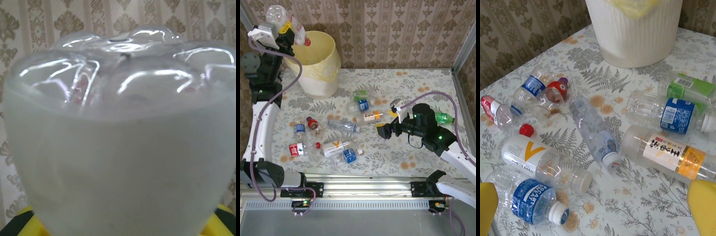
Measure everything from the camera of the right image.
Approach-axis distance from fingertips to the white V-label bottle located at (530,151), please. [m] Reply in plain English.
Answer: Along the tool axis, the white V-label bottle located at (530,151) sits beyond the tool tip by 0.222 m.
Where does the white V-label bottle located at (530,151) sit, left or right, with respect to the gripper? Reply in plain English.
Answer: Compared with the jaws, the white V-label bottle located at (530,151) is off to the left.
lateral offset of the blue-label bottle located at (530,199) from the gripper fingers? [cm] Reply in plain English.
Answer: The lateral shift required before the jaws line up with the blue-label bottle located at (530,199) is 9.3 cm left.
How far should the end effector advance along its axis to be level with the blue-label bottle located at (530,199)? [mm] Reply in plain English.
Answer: Looking down the gripper's axis, the fingertips are behind the blue-label bottle located at (530,199) by 147 mm.
